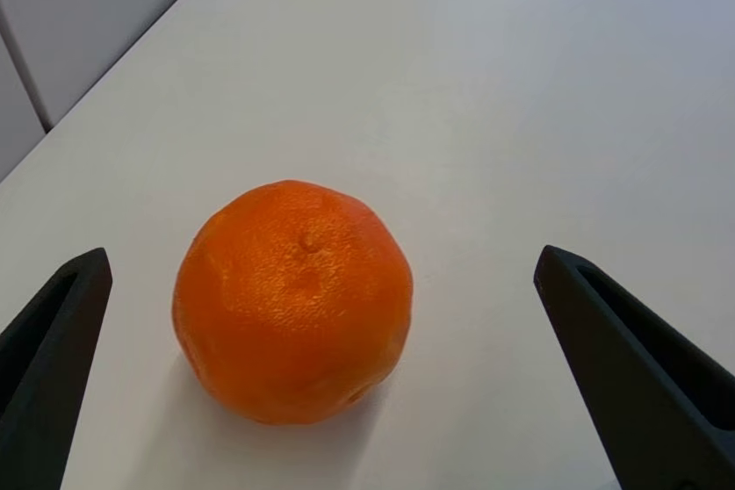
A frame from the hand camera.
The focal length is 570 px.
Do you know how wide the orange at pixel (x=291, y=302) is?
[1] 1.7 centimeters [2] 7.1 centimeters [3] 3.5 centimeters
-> [2]
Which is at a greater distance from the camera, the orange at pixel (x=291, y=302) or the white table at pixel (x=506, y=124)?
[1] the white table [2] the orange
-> [1]
